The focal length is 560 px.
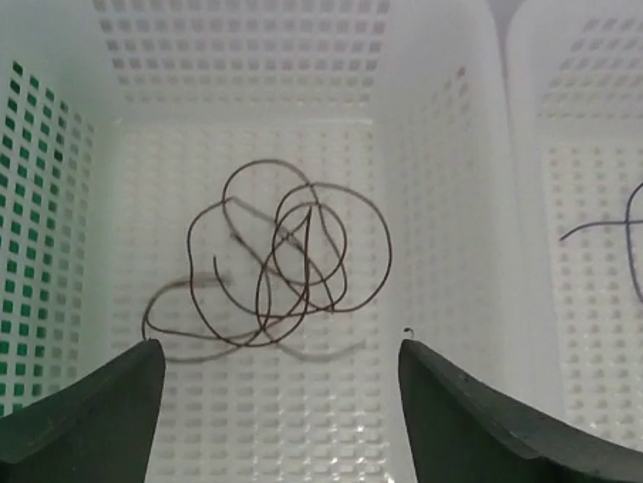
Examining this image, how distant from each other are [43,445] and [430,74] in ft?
1.04

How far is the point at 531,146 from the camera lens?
30.0 cm

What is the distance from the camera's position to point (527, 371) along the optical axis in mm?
259

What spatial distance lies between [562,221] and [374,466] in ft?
0.69

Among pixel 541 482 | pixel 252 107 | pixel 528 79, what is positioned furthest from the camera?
pixel 252 107

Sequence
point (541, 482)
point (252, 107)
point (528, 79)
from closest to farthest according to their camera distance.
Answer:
1. point (541, 482)
2. point (528, 79)
3. point (252, 107)

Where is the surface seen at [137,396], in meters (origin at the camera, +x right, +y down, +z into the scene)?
(-0.040, 0.033, 0.113)

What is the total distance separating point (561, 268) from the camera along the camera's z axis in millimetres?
386

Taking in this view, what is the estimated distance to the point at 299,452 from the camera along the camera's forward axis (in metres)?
0.34

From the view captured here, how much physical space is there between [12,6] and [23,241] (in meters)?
0.12

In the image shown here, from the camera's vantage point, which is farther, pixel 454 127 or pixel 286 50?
pixel 286 50

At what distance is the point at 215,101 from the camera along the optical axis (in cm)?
38.3

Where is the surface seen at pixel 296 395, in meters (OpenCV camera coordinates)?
(-0.018, 0.098, 0.345)

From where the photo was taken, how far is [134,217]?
0.37 metres

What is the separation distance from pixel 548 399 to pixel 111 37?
1.007 feet

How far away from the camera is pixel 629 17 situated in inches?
13.28

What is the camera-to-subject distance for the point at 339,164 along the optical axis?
39.2 centimetres

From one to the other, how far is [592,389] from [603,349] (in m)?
0.03

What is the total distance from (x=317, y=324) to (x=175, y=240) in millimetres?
110

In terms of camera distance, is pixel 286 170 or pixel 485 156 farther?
pixel 286 170

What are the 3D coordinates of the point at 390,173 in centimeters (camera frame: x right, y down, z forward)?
(4.3, -4.5, 38.6)

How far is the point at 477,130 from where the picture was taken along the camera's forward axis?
12.06 inches

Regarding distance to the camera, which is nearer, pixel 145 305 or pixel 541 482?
pixel 541 482
